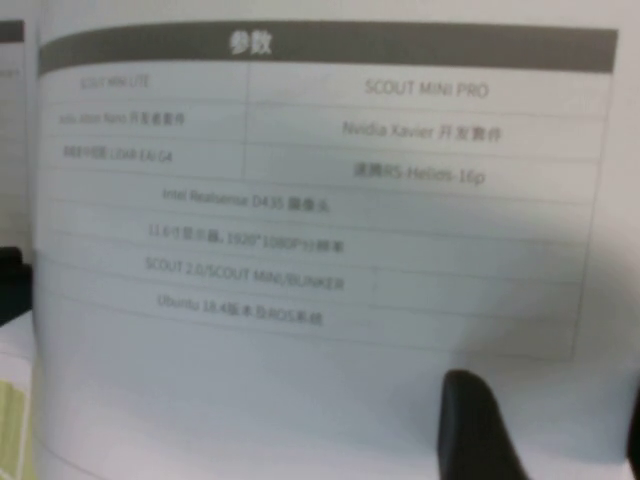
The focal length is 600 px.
Prompt: Compute the depth of pixel column 510, row 463 in camera coordinates.
(A) 31 cm (B) 16 cm (C) 8 cm
Response: C

Prompt: Quick one: depth of pixel column 484, row 393?
(A) 10 cm (B) 6 cm
Response: A

Prompt: Tell me the distance from the viewpoint to pixel column 342, row 113.
(A) 8 cm (B) 12 cm
Response: B

Prompt: What distance is pixel column 347, row 36 from the camera at?
(A) 12 cm (B) 26 cm (C) 38 cm (D) 18 cm
Response: A

Prompt: What's the depth to pixel column 327, row 105?
(A) 3 cm (B) 12 cm (C) 6 cm
Response: B

